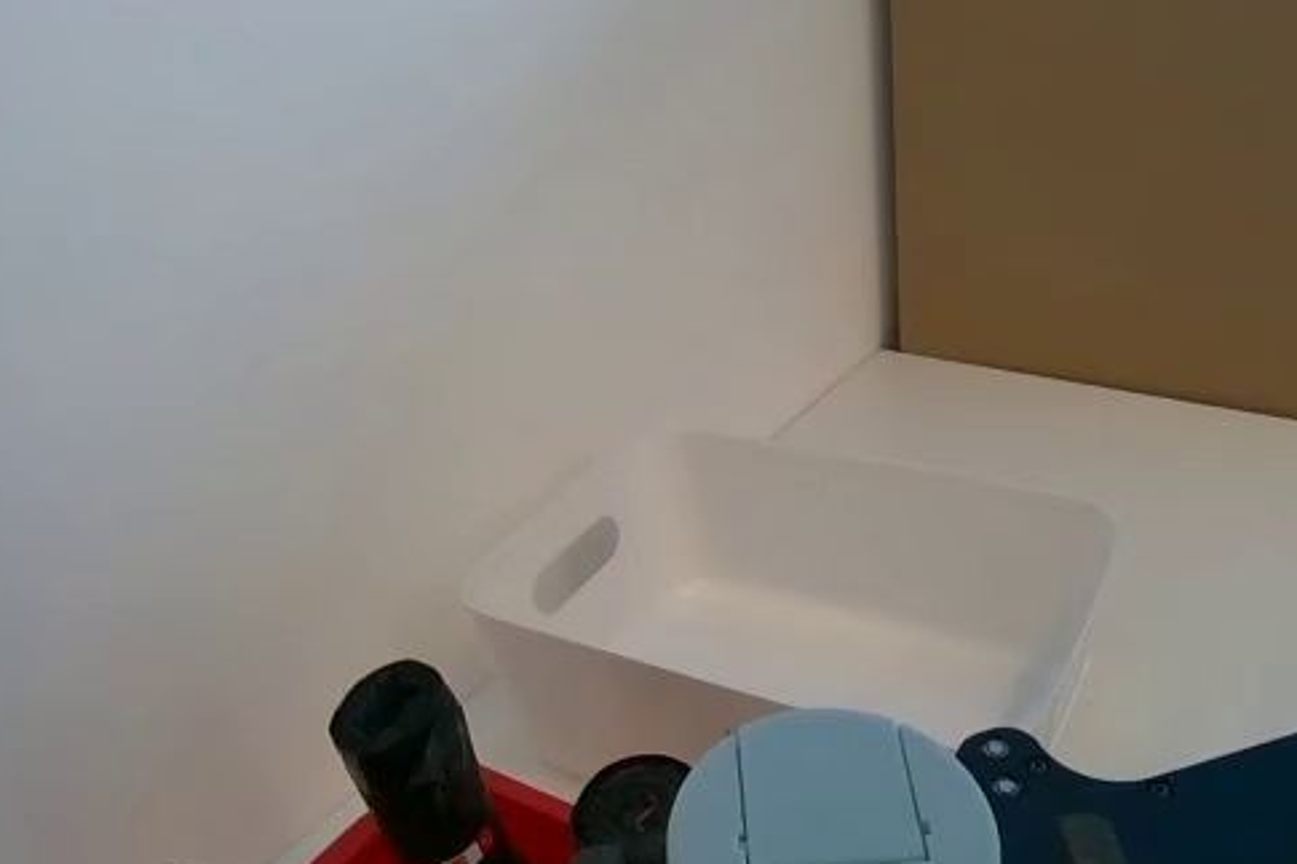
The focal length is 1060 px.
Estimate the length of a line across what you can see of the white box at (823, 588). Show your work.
Actual span ≈ 31.9 cm
Opposite edges: (478, 614), (1105, 567)
Apparent span = √((1105 - 478)² + (614 - 567)²) = 629 px
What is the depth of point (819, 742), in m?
0.175
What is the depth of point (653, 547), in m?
0.667
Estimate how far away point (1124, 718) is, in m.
0.581
